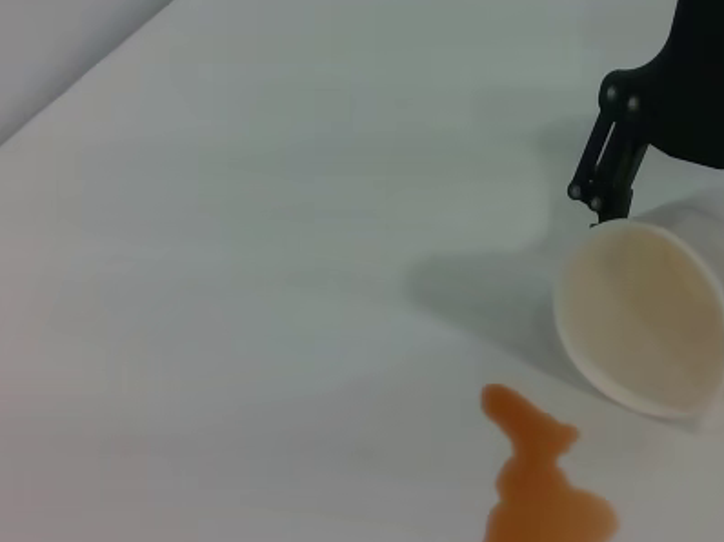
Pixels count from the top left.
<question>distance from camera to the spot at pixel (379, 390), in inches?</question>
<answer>17.0</answer>
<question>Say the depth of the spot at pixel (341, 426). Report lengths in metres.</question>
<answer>0.417</answer>
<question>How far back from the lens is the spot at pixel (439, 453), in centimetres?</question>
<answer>40.1</answer>
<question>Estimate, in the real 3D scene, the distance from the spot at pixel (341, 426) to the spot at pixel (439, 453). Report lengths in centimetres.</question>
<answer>4.0</answer>
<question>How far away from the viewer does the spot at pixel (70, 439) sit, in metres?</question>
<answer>0.424</answer>
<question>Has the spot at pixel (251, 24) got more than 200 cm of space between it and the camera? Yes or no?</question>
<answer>no</answer>
